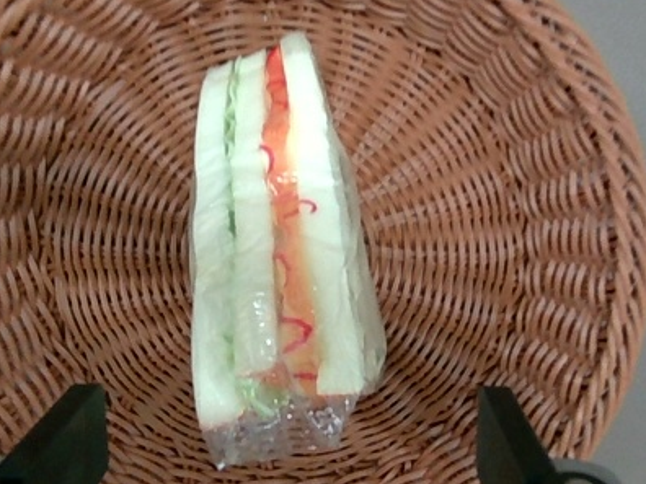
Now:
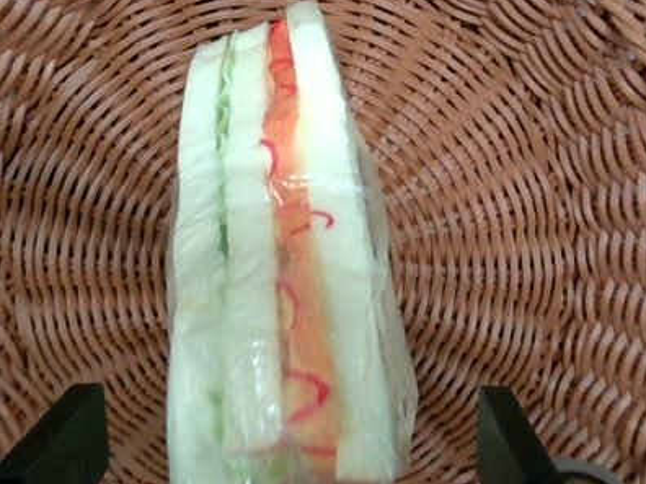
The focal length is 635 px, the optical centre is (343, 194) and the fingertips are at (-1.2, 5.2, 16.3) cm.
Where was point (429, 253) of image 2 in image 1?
[401, 239]
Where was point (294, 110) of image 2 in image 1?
[286, 121]
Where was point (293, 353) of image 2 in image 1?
[285, 304]
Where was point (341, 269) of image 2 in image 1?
[322, 242]
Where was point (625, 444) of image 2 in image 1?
[562, 394]
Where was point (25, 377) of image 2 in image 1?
[63, 346]
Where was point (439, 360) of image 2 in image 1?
[411, 330]
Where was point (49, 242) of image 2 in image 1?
[84, 232]
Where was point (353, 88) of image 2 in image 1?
[336, 103]
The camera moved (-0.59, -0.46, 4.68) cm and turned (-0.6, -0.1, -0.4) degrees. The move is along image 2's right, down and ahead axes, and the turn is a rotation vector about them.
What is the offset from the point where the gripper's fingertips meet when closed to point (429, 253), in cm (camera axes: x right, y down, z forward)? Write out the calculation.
Match in image 1: (401, 239)
Lens distortion: small
Corrected for the turn = (401, 239) rotated by (0.6, 0.1, 0.4) degrees = (402, 233)
Parallax in x = 402 − 429 = -27 px
Pixels from centre = 402 − 343 = 59 px
Depth = (focal length × move right − pixels from centre × move ahead) ÷ parallax = (635 × (-0.59) − 59 × 4.68) ÷ (-27) = (-374.65 − 276.12) ÷ (-27) = -650.77 ÷ (-27) = 24.1 cm
Right of the camera = (x − centre x) × depth ÷ focal length = (429 − 343) × 24.1 ÷ 635 = 3.3 cm
Down from the camera = (y − centre y) × depth ÷ focal length = (253 − 194) × 24.1 ÷ 635 = 2.2 cm
Offset = (right, down, depth) − fingertips = (3.3, 2.2, 24.1) − (-1.2, 5.2, 16.3) = (4.5, -3.0, 7.8) cm
Is that point where the fingertips would close? no
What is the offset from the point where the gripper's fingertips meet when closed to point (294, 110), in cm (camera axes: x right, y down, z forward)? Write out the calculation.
Match in image 1: (286, 121)
Lens distortion: small
Corrected for the turn = (286, 121) rotated by (0.6, 0.1, 0.4) degrees = (288, 114)
Parallax in x = 288 − 294 = -6 px, too small to triangulate
Depth by eye ≈ 17.5 cm
Right of the camera = (x − centre x) × depth ÷ focal length = (294 − 343) × 17.5 ÷ 635 = -1.4 cm
Down from the camera = (y − centre y) × depth ÷ focal length = (110 − 194) × 17.5 ÷ 635 = -2.3 cm
Offset = (right, down, depth) − fingertips = (-1.4, -2.3, 17.5) − (-1.2, 5.2, 16.3) = (-0.2, -7.5, 1.2) cm
Is that point where the fingertips would close? no
